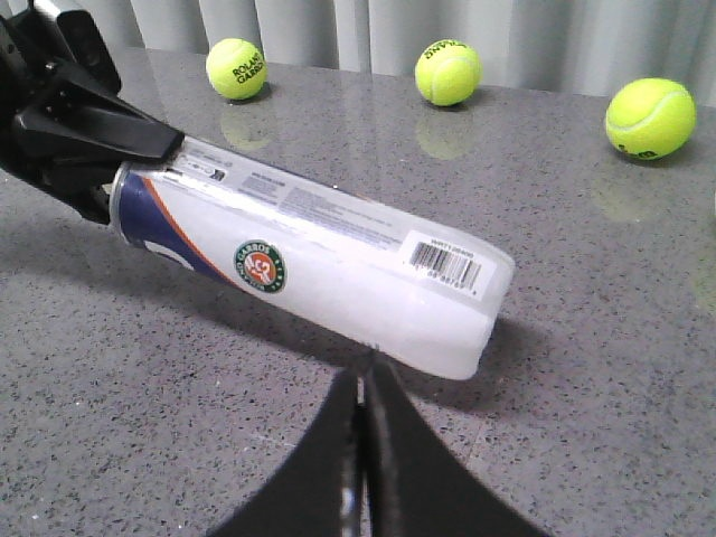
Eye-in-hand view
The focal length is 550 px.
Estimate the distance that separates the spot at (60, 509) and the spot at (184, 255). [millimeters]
Somewhere around 135 mm.
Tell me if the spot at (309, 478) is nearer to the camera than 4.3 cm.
No.
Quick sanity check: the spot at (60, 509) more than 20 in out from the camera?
No.
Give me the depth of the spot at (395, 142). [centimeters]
I'd estimate 54.6 cm.
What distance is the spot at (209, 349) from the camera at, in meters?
About 0.344 m from the camera.
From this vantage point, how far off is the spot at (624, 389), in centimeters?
Estimated at 29.9 cm.
